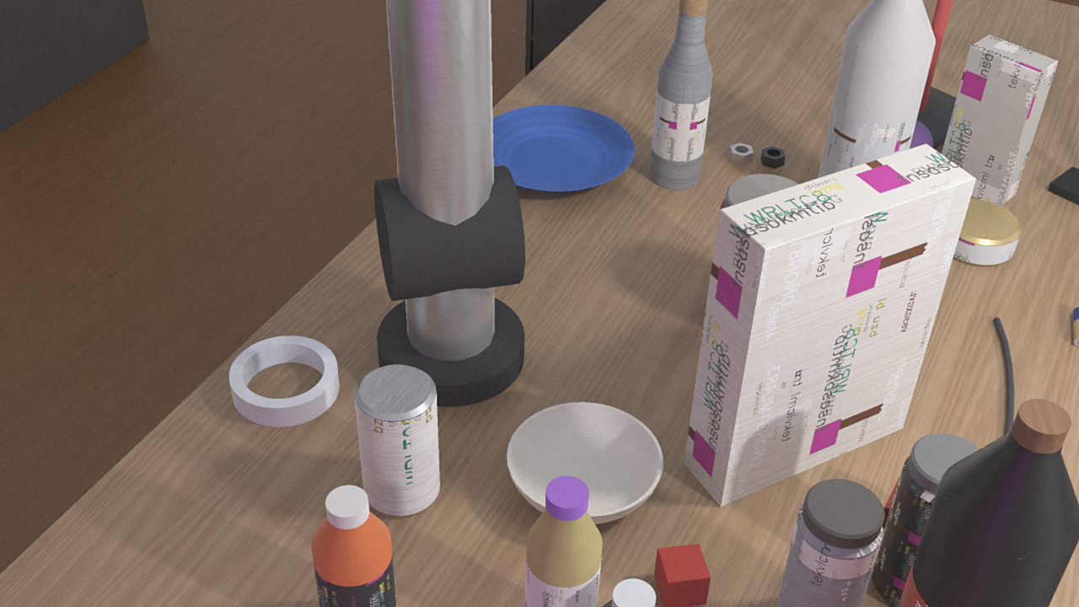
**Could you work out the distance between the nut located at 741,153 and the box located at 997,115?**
approx 29.0 centimetres

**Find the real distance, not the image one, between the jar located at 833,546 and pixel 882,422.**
They're about 27.5 centimetres apart.

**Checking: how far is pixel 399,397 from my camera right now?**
It's roughly 101.1 centimetres from the lens.

